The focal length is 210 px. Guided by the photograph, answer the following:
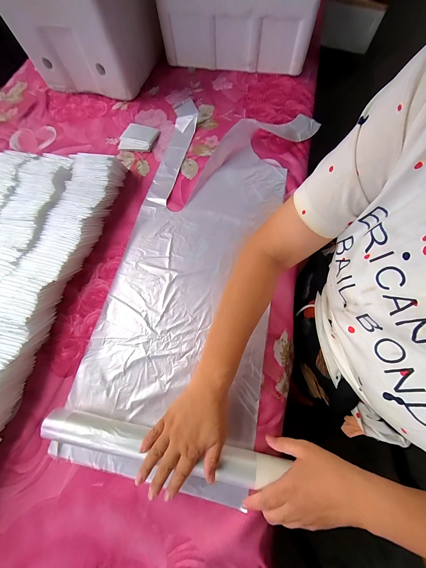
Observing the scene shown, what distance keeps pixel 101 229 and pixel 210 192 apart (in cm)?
25.1

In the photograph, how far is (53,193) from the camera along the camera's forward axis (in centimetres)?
42.9

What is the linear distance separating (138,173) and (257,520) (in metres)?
0.673

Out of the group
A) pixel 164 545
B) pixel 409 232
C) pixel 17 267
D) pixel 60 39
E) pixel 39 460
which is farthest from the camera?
pixel 60 39

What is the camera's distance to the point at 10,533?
0.296 metres

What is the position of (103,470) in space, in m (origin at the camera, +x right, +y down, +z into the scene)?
(-0.162, 0.276, 0.315)

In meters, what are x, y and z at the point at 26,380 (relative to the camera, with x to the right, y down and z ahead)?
(-0.316, 0.164, 0.360)

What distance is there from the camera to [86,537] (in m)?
0.291

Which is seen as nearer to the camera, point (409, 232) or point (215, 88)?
point (409, 232)

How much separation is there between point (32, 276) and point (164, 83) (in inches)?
24.87

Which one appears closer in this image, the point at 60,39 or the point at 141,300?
the point at 141,300

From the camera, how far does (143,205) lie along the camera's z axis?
47.2 centimetres

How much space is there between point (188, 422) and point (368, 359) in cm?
22.2

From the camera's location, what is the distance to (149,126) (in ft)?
1.817

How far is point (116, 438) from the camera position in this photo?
0.299m

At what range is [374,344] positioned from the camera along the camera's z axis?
0.214m

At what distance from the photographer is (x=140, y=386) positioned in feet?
1.159

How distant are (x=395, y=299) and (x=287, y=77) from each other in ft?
2.350

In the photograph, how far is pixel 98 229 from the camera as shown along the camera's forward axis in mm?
448

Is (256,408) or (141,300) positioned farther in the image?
(141,300)

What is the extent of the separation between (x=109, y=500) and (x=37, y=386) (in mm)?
208

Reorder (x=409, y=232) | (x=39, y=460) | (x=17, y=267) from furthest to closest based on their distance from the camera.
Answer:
(x=17, y=267) > (x=39, y=460) > (x=409, y=232)

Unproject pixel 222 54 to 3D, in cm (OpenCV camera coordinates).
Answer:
(2.7, -64.9, 60.1)
